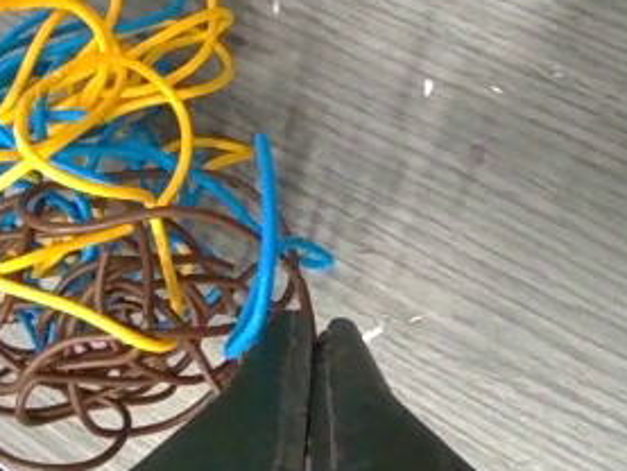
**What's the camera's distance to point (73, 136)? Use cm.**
Approx. 17.8cm.

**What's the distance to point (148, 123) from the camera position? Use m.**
Approx. 0.204m.

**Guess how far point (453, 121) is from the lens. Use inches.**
Approx. 7.2in.

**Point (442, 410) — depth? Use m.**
Approx. 0.210m.

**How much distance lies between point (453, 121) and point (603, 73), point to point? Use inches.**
Approx. 1.2in.

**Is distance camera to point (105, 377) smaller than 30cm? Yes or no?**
Yes.

